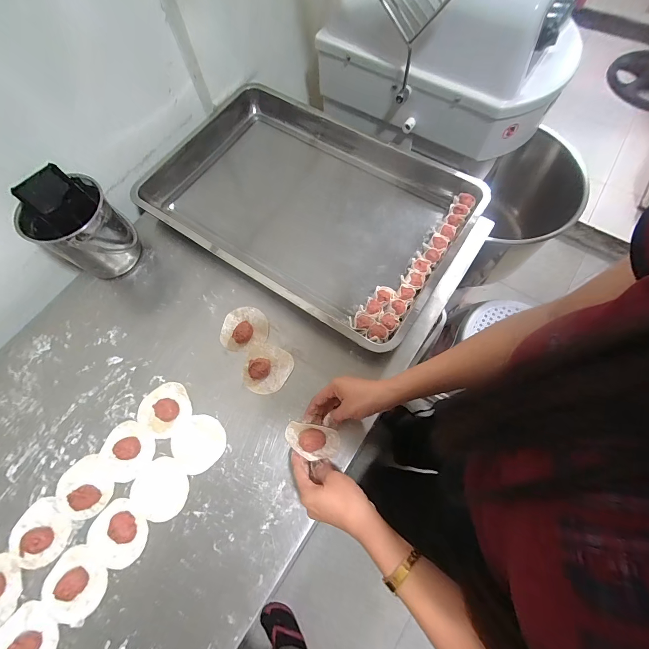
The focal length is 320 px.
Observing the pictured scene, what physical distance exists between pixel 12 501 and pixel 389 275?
0.691 meters

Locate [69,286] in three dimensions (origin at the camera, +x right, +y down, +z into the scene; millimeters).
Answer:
(-487, -73, 604)

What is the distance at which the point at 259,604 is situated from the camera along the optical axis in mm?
413

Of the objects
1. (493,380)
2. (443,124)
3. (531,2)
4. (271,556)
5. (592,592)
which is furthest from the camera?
(443,124)

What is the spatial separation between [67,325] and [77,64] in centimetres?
43.2

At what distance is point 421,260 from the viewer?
55.1cm

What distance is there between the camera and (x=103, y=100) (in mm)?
560

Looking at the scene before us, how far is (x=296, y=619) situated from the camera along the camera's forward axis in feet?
3.335

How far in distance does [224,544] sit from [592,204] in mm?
1850

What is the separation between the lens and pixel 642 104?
153.2 cm

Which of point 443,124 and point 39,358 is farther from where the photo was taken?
point 443,124

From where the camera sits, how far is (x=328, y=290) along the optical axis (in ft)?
1.890

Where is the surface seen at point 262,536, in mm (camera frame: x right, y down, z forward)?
(-86, 297, 441)

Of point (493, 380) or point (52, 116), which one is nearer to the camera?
point (493, 380)

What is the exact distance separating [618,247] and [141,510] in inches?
76.14

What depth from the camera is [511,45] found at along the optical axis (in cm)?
58.3

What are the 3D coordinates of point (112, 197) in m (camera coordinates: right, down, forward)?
(-0.426, -0.255, 0.637)

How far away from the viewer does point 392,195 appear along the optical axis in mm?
643

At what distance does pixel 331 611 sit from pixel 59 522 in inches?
38.37

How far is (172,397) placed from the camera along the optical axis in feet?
1.685

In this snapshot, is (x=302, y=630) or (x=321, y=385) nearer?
(x=321, y=385)

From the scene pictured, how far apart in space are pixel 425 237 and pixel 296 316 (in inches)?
11.21

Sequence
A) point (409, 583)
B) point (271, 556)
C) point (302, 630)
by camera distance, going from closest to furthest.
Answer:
point (409, 583), point (271, 556), point (302, 630)
